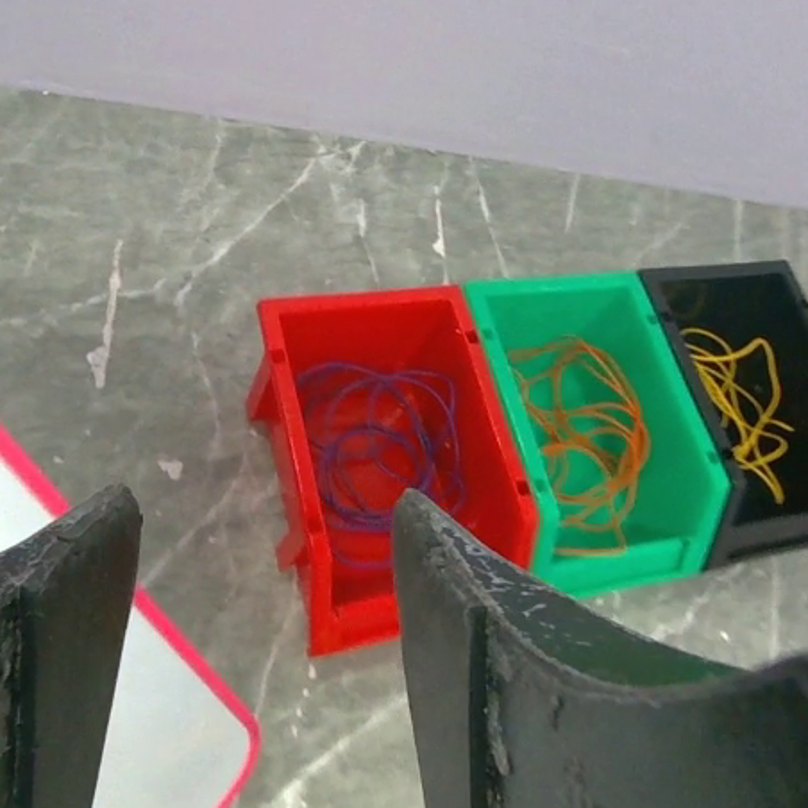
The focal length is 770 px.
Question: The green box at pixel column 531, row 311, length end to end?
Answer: 18.3 cm end to end.

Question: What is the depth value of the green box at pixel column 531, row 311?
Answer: Close to 46.7 cm.

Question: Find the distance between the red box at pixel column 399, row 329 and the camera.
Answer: Estimated at 45.1 cm.

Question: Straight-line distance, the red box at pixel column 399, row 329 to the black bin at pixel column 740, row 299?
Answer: roughly 25.0 cm

